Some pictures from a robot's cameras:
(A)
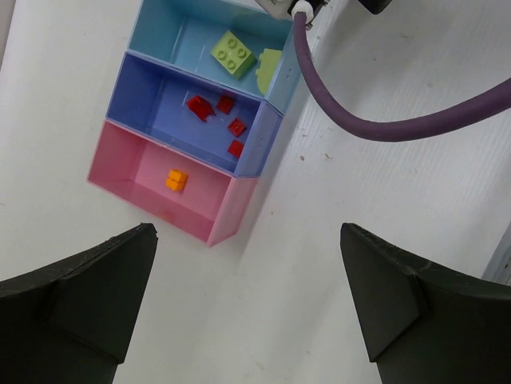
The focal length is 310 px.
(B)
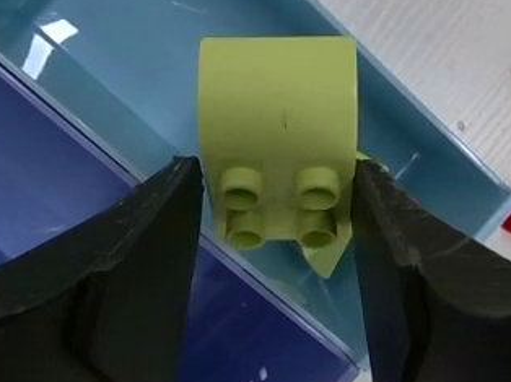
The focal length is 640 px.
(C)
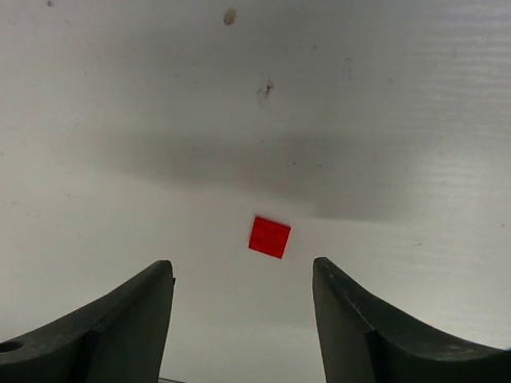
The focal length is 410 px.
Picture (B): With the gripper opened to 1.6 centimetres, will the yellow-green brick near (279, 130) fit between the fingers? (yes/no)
No

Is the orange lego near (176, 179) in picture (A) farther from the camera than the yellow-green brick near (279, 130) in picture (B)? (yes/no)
Yes

